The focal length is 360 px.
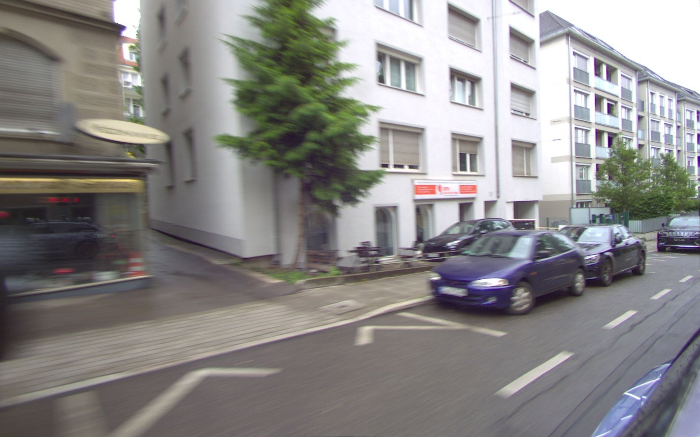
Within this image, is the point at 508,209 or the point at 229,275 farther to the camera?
the point at 508,209

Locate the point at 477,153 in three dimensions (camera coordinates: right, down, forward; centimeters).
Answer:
(678, -299, 1862)

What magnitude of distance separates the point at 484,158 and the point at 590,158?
16322mm

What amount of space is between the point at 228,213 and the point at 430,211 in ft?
28.7

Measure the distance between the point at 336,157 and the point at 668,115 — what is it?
47337 mm

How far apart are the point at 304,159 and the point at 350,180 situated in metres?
1.30

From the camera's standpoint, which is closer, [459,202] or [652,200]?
[459,202]

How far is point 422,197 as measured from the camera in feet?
49.3

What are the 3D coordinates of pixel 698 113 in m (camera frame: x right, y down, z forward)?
(44.31, -12.25, 45.43)

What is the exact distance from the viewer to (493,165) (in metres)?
18.7

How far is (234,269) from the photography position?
9258mm

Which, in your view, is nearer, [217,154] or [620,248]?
[620,248]

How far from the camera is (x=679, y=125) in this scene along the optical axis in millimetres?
41504

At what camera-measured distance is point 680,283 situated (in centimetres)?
855

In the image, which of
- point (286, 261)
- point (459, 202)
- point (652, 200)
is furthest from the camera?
point (652, 200)

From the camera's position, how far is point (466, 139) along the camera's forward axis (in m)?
17.8

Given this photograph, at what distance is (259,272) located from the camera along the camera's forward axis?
964 centimetres

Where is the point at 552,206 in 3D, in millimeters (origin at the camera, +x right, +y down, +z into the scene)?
(16103, -589, 28103)

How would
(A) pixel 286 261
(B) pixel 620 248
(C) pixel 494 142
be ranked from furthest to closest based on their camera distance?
(C) pixel 494 142, (A) pixel 286 261, (B) pixel 620 248

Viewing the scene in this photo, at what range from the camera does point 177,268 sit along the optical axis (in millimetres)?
9847

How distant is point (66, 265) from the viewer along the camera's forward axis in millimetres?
7469

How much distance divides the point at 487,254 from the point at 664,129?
152 ft

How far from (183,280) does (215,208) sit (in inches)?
156
